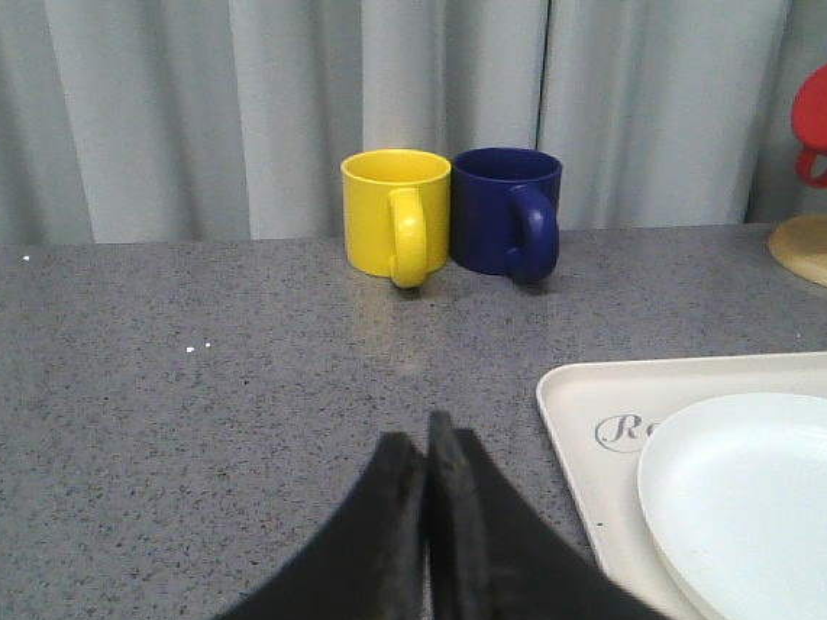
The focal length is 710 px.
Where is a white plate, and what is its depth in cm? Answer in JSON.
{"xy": [762, 486], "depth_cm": 36.4}
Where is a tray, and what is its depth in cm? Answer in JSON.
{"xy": [601, 409], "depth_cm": 42.2}
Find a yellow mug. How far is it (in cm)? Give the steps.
Location: (396, 189)
Opposite edges: (345, 218), (448, 218)
Span in pixels = 448 - 345 = 103 px
Physical span: about 8.3 cm
Distance = focal length * physical span / span in pixels = 710 * 8.3 / 103 = 57.2 cm
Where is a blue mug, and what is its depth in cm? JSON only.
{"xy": [504, 187], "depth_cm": 53.7}
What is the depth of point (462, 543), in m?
0.087
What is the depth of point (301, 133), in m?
0.607
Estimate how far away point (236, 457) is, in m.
0.387
